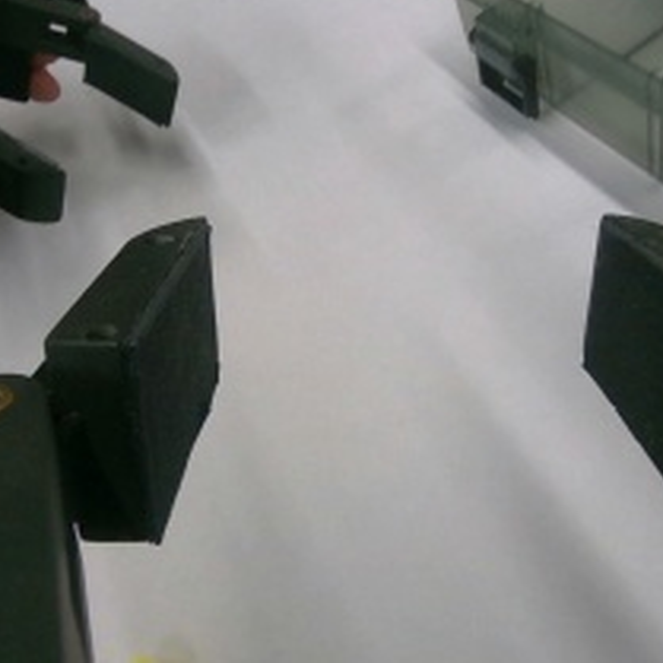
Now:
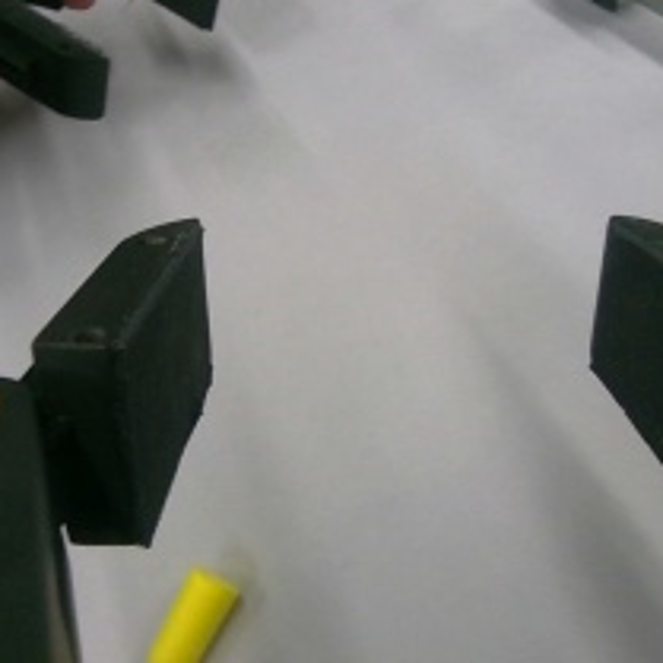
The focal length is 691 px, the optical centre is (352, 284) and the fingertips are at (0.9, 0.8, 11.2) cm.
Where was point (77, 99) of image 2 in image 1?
[35, 206]
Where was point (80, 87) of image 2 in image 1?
[38, 196]
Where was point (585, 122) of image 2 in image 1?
[508, 224]
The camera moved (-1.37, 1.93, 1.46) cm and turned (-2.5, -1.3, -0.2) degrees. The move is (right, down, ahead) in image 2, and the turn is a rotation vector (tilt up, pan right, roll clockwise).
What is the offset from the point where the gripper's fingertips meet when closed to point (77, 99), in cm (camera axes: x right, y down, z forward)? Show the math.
Same point in image 1: (35, 206)
Lens distortion: small
Corrected for the turn = (35, 206) rotated by (2.5, 1.3, 0.2) degrees = (52, 175)
Disparity in y = 175 - 99 = 76 px
Pixels from centre = 175 - 284 = -109 px
Depth = (focal length · move down - pixels from centre · move ahead) / disparity = (691 · 1.93 - (-109) · 1.46) / 76 = (1333.63 - (-159.14)) / 76 = 1492.77 / 76 = 19.6 cm
Right of the camera = (x - centre x) · depth / focal length = (77 - 352) · 19.6 / 691 = -7.8 cm
Down from the camera = (y - centre y) · depth / focal length = (99 - 284) · 19.6 / 691 = -5.2 cm
From the fingertips = (right, down, depth) - fingertips = (-7.8, -5.2, 19.6) - (0.9, 0.8, 11.2) = (-8.7, -6.0, 8.4) cm
Would closing now pinch that exact spot? no
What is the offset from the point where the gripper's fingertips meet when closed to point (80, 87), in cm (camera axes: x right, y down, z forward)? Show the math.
Same point in image 1: (38, 196)
Lens distortion: small
Corrected for the turn = (38, 196) rotated by (2.5, 1.3, 0.2) degrees = (55, 165)
Disparity in y = 165 - 87 = 78 px
Pixels from centre = 165 - 284 = -119 px
Depth = (focal length · move down - pixels from centre · move ahead) / disparity = (691 · 1.93 - (-119) · 1.46) / 78 = (1333.63 - (-173.74)) / 78 = 1507.37 / 78 = 19.3 cm
Right of the camera = (x - centre x) · depth / focal length = (80 - 352) · 19.3 / 691 = -7.6 cm
Down from the camera = (y - centre y) · depth / focal length = (87 - 284) · 19.3 / 691 = -5.5 cm
From the fingertips = (right, down, depth) - fingertips = (-7.6, -5.5, 19.3) - (0.9, 0.8, 11.2) = (-8.5, -6.3, 8.1) cm
Would closing now pinch that exact spot? no
